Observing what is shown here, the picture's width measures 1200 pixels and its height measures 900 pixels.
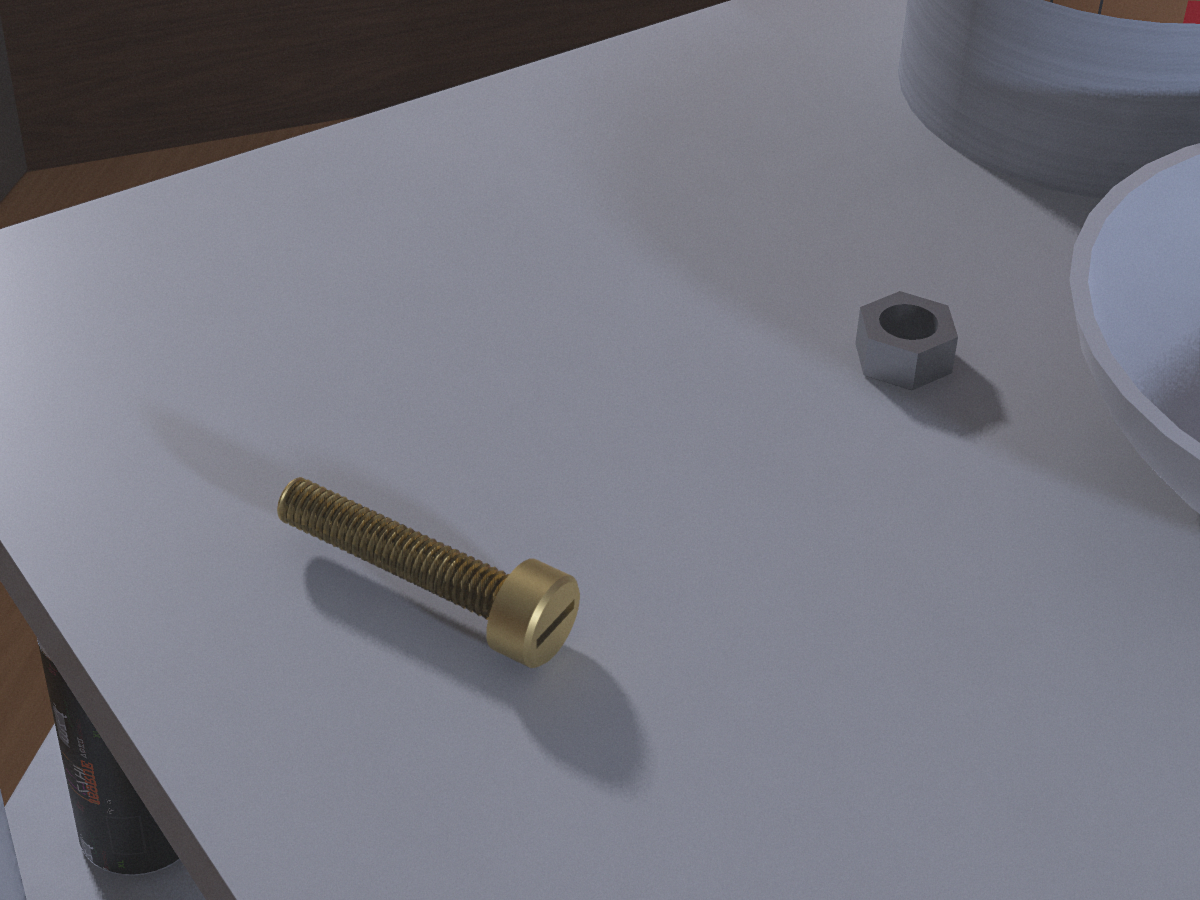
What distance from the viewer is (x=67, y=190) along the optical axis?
2.884 meters

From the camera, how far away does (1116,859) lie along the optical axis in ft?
0.980

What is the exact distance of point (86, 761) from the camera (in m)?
0.869

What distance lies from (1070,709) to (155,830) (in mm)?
647

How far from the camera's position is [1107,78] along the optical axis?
1.341 ft

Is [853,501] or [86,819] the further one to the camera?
[86,819]

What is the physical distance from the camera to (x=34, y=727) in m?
2.150

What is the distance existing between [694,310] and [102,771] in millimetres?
549

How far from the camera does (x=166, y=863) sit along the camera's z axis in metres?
0.916

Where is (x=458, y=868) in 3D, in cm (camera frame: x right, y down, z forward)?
(-2.0, 5.8, 29.4)

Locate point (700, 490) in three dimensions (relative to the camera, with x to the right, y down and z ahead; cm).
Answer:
(1.7, 0.7, 35.6)

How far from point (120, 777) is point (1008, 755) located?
0.623 meters

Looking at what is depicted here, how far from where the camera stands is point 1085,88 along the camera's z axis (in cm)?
41.2

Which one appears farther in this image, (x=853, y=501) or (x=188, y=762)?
(x=853, y=501)

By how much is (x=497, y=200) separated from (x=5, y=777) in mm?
1811

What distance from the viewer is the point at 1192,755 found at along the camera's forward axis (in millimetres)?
314

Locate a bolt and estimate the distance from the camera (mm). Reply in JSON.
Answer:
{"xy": [508, 603], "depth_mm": 315}

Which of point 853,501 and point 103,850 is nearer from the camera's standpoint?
point 853,501
